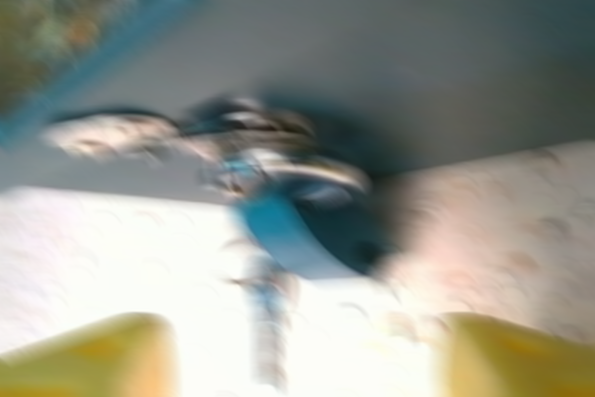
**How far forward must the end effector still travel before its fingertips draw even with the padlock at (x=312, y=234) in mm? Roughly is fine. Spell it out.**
twenty-three millimetres

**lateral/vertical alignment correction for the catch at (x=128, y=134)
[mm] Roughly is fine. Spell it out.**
left: twenty-two millimetres / up: thirty-six millimetres

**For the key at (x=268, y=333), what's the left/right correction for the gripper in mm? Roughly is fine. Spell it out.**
left: nine millimetres

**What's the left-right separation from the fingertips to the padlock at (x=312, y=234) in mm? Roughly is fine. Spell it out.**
right: one millimetre

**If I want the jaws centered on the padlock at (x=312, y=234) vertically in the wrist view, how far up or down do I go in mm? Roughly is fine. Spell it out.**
up: three millimetres

